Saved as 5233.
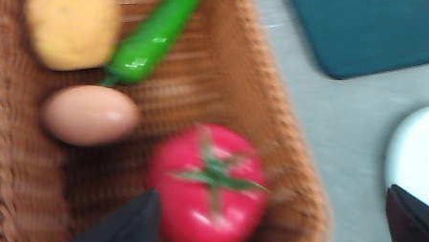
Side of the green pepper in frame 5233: left.
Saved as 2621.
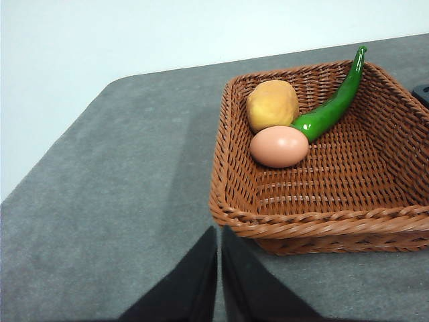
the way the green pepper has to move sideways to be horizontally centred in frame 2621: left.
